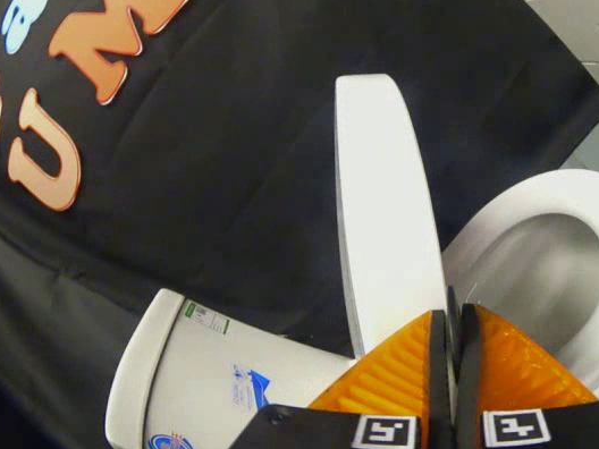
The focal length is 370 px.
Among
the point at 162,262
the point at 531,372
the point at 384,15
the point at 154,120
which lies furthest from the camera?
the point at 162,262

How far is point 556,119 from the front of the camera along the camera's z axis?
2.761 feet

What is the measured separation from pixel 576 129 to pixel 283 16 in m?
0.92

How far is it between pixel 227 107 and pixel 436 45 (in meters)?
0.54

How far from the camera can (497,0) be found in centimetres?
67.5

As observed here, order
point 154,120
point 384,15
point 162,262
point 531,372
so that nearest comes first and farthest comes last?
1. point 531,372
2. point 384,15
3. point 154,120
4. point 162,262

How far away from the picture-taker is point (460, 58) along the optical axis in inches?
30.47

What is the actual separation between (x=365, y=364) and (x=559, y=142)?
3.650ft

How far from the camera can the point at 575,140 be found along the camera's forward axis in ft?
2.81

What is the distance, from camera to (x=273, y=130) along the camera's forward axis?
0.90m

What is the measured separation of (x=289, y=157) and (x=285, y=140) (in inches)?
2.03

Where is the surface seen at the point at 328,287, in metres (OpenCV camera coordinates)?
(0.081, 0.227, 1.173)

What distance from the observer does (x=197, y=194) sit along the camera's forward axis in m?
0.98

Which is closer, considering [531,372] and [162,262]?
[531,372]

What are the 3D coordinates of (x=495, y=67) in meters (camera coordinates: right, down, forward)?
(0.481, -0.467, 0.776)

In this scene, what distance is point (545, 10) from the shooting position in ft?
0.87

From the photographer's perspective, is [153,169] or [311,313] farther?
[311,313]

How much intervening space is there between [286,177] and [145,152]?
0.40m

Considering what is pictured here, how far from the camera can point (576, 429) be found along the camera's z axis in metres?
0.06

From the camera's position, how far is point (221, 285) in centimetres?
117.0

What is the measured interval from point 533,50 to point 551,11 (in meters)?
0.65

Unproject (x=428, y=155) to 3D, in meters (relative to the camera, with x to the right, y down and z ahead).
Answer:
(0.334, -0.206, 0.915)

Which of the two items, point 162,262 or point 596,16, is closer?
point 596,16
